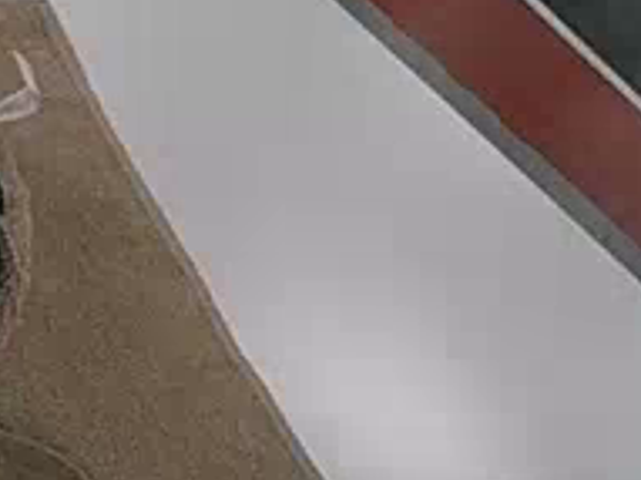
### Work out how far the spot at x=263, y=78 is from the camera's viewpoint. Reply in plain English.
The camera sees the spot at x=263, y=78 at a depth of 444 mm.

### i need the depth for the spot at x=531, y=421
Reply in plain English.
The spot at x=531, y=421 lies at roughly 453 mm from the camera.

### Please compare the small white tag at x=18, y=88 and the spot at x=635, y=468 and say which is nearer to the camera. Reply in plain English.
Out of the small white tag at x=18, y=88 and the spot at x=635, y=468, closest to the camera is the small white tag at x=18, y=88.

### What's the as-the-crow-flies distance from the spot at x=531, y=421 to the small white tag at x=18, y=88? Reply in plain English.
The segment joining the spot at x=531, y=421 and the small white tag at x=18, y=88 has a length of 346 mm.

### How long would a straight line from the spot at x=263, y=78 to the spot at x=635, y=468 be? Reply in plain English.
The distance from the spot at x=263, y=78 to the spot at x=635, y=468 is 345 mm.

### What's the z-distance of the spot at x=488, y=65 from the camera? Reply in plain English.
The spot at x=488, y=65 sits 2492 mm from the camera.

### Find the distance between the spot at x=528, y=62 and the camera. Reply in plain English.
Seen from the camera, the spot at x=528, y=62 lies at a depth of 2687 mm.

